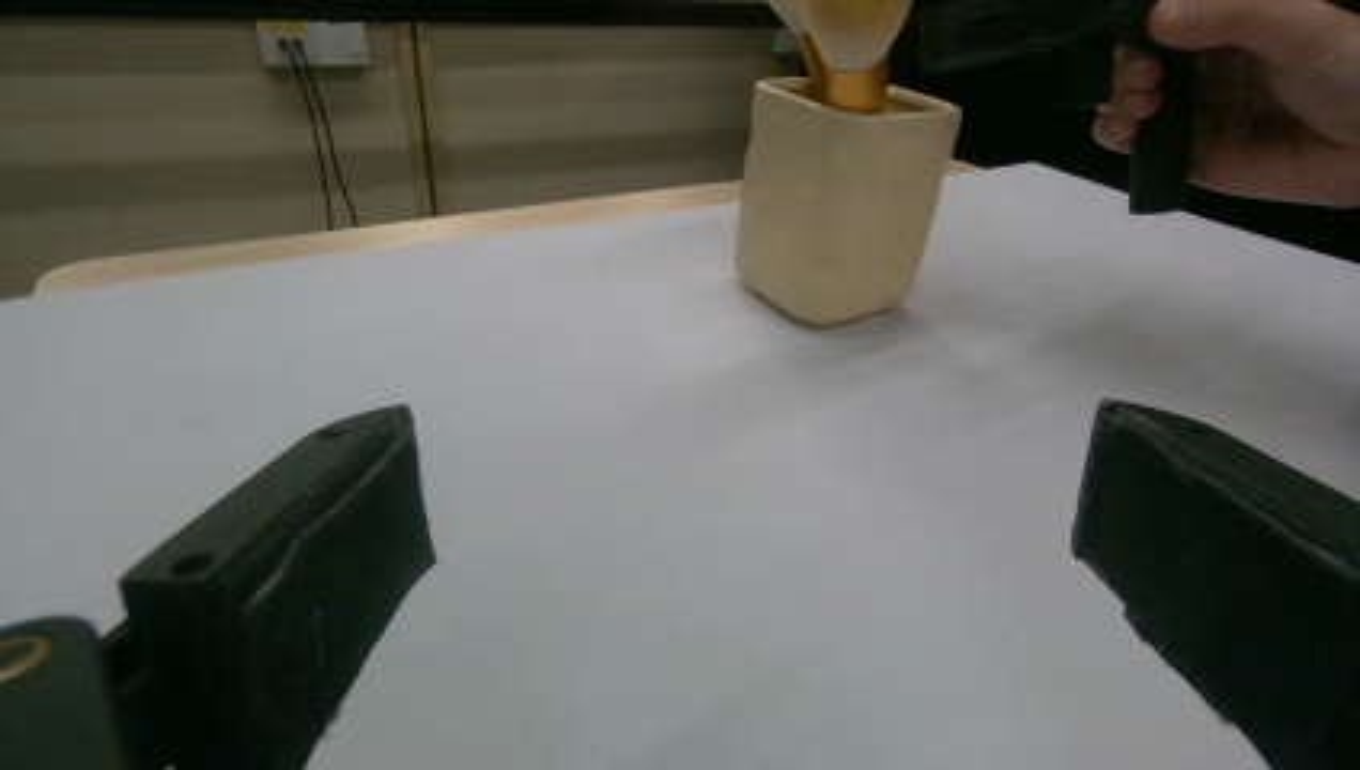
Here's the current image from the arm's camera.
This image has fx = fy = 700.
Before I do anything, I need to know how wide the cup is. Use cm. Digits only.
9.9
